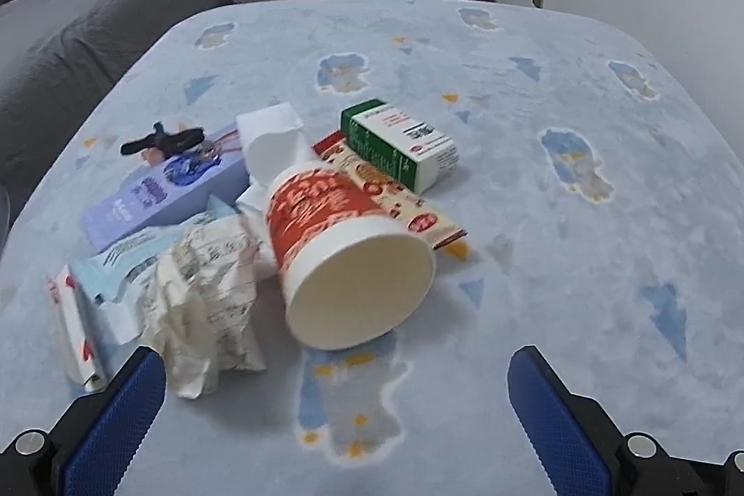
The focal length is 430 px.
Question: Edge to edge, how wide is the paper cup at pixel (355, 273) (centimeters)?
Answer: 6.3 cm.

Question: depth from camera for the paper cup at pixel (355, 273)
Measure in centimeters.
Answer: 18.3 cm.

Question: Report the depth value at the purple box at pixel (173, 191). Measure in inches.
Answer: 9.9 in.

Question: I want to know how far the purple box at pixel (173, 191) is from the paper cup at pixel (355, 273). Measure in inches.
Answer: 5.4 in.

